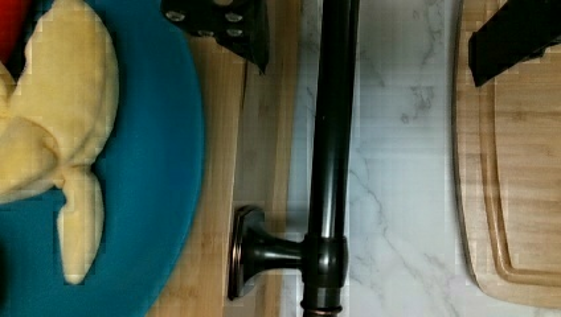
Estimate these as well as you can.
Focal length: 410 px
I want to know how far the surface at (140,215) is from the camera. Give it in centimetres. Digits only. 20.5
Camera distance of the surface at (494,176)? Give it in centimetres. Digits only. 28.3
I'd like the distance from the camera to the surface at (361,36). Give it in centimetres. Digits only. 32.4
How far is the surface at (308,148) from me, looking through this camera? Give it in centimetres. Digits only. 32.7
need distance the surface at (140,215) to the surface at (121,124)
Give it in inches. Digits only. 1.9
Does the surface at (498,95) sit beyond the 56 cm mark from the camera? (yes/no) no
